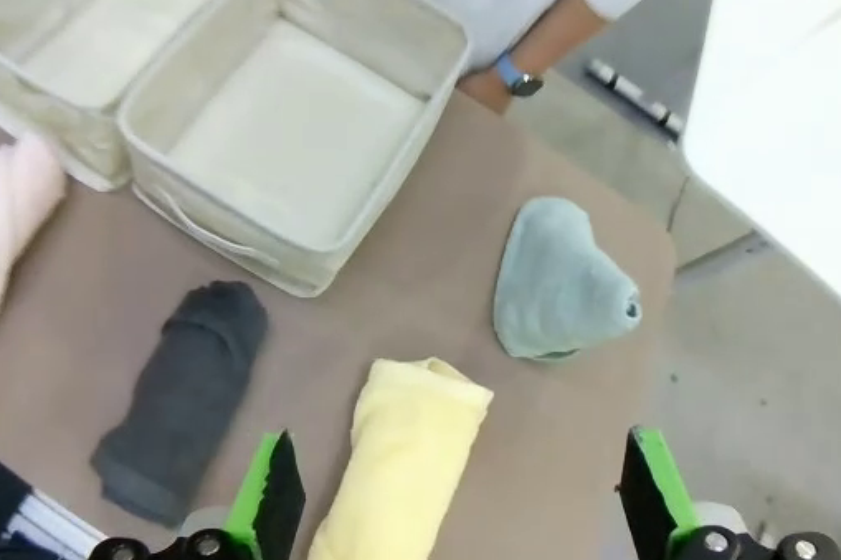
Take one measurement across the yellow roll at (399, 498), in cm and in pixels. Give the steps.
Real span ≈ 9.0 cm
Edge pixels: (342, 476), (444, 516)
Apparent span = √((444 - 342)² + (516 - 476)²) = 110 px
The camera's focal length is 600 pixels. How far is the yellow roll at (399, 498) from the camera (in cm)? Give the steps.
Depth = focal length · real span / apparent span = 600 · 9.0 / 110 = 49.1 cm
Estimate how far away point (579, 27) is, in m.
0.705
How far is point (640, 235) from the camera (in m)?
0.725
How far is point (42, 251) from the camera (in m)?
0.464
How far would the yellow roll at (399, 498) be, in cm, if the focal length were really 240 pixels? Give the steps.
Depth = focal length · real span / apparent span = 240 · 9.0 / 110 = 19.6 cm
